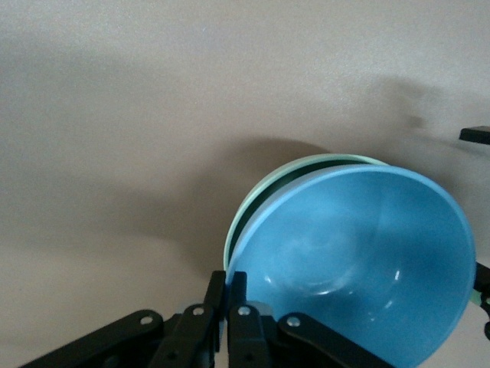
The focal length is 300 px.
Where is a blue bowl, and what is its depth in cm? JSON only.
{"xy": [363, 248], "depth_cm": 20.3}
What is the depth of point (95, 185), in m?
0.21
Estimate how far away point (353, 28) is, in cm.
19.4
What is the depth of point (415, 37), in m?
0.20
